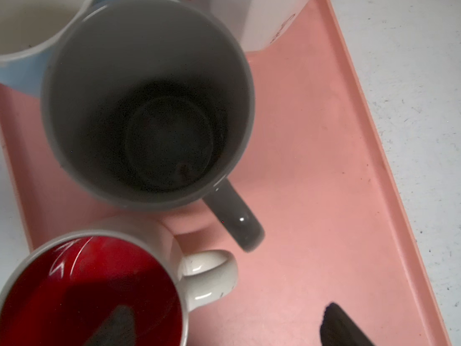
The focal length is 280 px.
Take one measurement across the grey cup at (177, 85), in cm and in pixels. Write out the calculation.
Physical size ≈ 7.9 cm
Opposite edges: (135, 210), (203, 12)
Size in pixels = sqrt((203 - 135)^2 + (210 - 12)^2) = 209 px
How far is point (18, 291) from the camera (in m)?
0.133
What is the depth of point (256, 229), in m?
0.129
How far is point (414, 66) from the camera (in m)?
0.259
